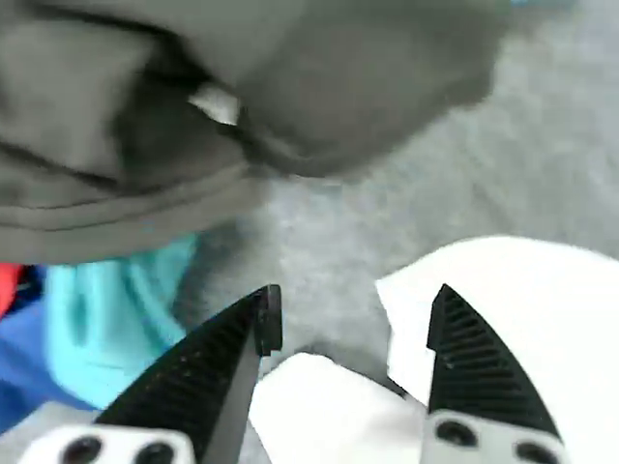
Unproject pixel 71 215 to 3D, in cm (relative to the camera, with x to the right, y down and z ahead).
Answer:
(-6.0, -0.3, 11.7)

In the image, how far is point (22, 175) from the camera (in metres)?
0.112

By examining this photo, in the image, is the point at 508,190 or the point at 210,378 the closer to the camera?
the point at 210,378

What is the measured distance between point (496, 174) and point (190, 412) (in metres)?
0.165

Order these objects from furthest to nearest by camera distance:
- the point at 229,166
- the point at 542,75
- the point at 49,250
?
1. the point at 542,75
2. the point at 229,166
3. the point at 49,250

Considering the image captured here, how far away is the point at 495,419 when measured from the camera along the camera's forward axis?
0.079m

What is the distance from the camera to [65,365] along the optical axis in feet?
0.418

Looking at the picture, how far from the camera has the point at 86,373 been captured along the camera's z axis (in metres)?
0.129

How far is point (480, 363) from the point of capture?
9.4cm

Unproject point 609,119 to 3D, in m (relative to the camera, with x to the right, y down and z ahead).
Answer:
(0.137, -0.047, 0.193)

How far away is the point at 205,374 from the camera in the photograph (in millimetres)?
93

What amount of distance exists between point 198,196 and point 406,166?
0.315 feet

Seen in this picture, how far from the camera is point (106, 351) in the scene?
130mm

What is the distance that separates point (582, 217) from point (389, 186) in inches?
3.58

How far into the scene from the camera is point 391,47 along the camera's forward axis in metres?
0.149

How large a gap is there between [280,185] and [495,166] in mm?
95

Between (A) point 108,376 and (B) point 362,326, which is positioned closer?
(A) point 108,376

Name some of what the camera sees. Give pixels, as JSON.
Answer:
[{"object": "white shirt", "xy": [513, 290]}, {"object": "dark grey shirt", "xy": [241, 107]}]
